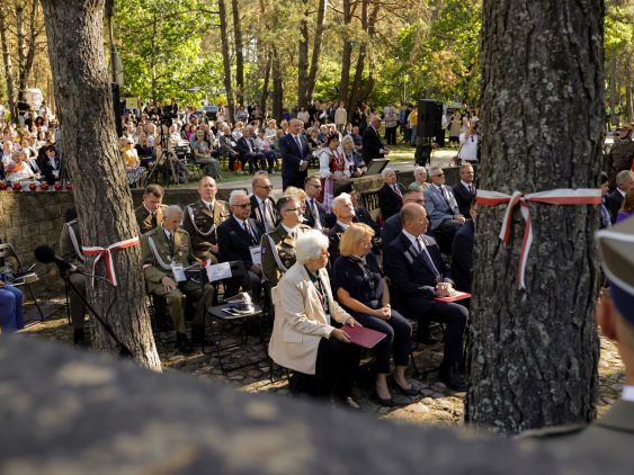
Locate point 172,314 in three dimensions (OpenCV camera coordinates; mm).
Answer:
(-1445, 773, 6994)

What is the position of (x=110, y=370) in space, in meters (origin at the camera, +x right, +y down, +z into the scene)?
(-0.17, 0.11, 0.58)

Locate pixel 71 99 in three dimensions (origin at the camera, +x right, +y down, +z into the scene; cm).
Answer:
(-174, -98, 493)

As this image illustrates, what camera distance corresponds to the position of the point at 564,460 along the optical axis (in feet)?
1.74

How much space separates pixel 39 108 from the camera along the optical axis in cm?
3315

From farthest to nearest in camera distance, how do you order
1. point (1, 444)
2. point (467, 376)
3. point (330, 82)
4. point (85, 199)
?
1. point (330, 82)
2. point (85, 199)
3. point (467, 376)
4. point (1, 444)

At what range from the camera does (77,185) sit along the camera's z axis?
5.10 meters

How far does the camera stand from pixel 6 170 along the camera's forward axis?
15006 mm

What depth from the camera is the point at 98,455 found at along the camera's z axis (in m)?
0.47

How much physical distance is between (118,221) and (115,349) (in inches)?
38.3

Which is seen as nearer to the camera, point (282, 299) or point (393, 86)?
point (282, 299)

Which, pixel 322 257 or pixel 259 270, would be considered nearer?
pixel 322 257

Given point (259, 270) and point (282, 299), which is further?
point (259, 270)

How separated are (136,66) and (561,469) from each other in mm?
34809

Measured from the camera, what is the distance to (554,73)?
3067mm

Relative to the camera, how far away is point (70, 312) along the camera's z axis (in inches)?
289

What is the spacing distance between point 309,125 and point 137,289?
2217 cm

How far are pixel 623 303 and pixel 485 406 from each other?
2233 millimetres

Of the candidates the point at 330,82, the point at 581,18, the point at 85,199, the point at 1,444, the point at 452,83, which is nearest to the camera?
the point at 1,444

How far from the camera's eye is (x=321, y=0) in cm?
2474

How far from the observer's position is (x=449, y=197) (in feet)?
33.2

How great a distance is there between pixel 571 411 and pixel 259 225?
5442mm

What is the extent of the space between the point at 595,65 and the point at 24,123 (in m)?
27.3
